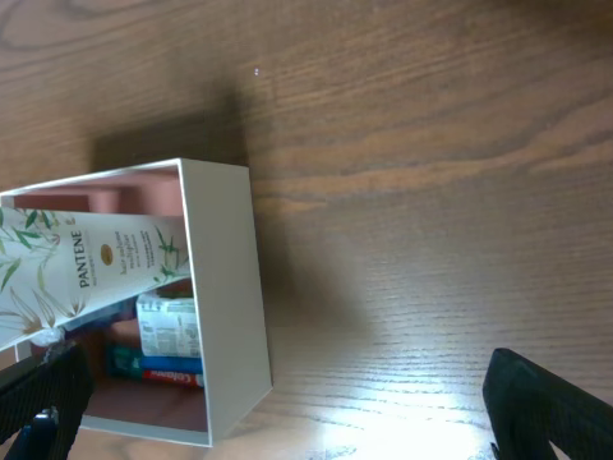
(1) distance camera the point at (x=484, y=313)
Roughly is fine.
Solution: 11 inches.
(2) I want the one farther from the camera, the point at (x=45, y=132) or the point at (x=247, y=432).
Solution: The point at (x=45, y=132).
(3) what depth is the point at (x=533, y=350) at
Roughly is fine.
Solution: 11 inches.
